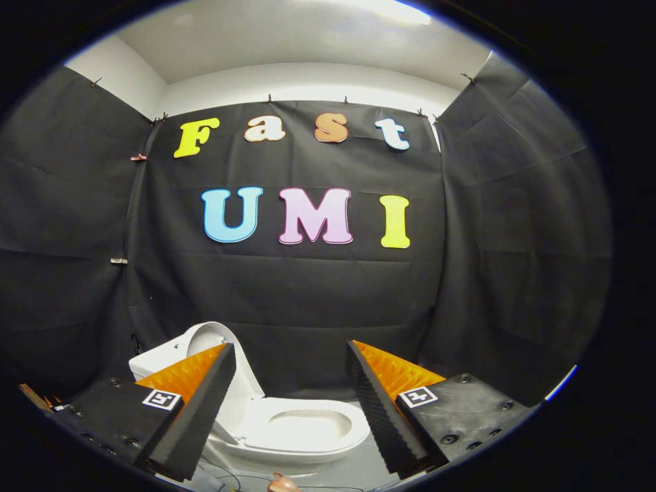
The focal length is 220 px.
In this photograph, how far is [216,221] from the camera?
3.243 feet

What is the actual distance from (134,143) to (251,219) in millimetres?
1198

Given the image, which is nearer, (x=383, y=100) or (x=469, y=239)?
(x=469, y=239)

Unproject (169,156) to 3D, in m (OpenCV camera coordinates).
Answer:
(-0.974, -0.685, 1.051)

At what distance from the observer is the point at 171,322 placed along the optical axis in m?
0.88

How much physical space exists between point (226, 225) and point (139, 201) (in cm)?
65.7

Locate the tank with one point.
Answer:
(160, 359)

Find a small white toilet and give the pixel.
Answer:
[293,430]

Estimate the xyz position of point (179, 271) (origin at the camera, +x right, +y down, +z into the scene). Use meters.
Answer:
(-0.715, 0.139, 0.908)

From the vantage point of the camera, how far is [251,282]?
0.95 m

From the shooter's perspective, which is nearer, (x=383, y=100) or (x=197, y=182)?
(x=197, y=182)

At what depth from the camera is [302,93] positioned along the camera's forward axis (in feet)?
4.21

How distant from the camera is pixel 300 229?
1031mm

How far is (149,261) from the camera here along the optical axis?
899 mm

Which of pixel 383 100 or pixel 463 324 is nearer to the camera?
pixel 463 324

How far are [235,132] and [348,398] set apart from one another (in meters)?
1.87

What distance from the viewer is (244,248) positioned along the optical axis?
979 millimetres

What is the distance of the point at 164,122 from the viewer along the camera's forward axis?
1.13m

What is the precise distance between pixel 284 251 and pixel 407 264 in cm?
59.9
